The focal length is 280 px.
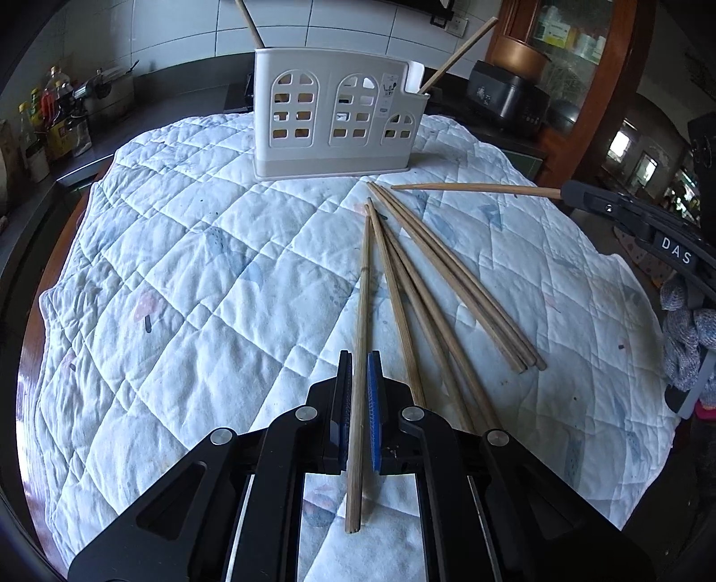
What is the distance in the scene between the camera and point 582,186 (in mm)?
131

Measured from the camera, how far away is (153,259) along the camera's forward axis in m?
0.181

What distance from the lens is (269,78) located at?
181 millimetres

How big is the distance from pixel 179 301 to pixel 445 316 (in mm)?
193

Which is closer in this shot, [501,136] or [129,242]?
[129,242]

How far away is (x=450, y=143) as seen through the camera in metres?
0.446

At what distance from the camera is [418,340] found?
0.178 m

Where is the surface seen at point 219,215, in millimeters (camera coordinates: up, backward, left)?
(68, -223, 129)

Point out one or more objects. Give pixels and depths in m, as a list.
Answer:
- white quilted cloth (178,278): 0.176 m
- white utensil holder (336,117): 0.235 m

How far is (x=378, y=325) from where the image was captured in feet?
0.593

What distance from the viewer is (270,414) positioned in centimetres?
13.4

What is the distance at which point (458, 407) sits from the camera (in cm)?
14.9

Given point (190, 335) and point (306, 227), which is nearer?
point (190, 335)

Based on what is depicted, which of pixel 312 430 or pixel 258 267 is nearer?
pixel 312 430

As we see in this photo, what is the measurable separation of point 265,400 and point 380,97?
28.2 centimetres

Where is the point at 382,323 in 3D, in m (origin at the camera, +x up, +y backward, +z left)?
(-0.023, -0.182, -0.014)

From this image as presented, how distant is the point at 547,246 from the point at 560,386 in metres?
0.199

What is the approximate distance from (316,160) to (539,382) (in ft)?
0.968
